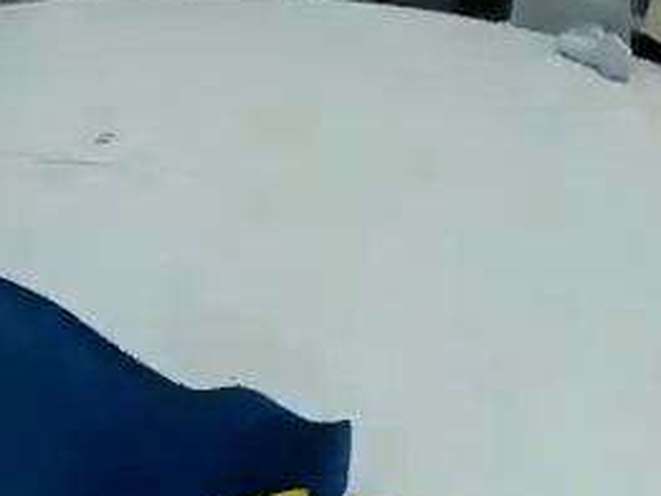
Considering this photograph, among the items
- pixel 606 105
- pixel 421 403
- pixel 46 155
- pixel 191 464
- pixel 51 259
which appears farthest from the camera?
pixel 606 105

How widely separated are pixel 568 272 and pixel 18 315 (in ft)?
0.893

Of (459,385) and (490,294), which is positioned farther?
(490,294)

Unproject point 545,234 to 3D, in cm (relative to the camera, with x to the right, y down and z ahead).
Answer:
(12.8, -0.8, 30.1)

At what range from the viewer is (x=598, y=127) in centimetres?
46.5

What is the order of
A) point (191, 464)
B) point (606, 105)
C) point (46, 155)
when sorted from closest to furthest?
point (191, 464) → point (46, 155) → point (606, 105)

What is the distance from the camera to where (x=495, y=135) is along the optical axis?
41.2cm

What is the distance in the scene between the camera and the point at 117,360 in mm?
187

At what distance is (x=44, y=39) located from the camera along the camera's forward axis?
58.6 cm

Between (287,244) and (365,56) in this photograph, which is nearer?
(287,244)

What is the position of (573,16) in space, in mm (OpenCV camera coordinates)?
(798, -756, 1501)

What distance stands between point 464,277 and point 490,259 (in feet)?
0.079

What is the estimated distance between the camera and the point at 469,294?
251 mm

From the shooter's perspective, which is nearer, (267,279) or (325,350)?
(325,350)

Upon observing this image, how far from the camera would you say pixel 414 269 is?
0.864 ft

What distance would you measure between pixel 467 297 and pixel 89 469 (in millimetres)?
181

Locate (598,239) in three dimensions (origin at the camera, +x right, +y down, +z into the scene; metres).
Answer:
(0.167, -0.006, 0.303)

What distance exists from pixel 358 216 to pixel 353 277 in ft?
0.177

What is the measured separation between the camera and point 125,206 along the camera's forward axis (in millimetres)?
287

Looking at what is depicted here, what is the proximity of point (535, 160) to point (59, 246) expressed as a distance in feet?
1.085

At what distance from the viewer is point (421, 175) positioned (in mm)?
343

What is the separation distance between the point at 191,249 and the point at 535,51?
626 millimetres

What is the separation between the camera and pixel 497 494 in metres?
0.166
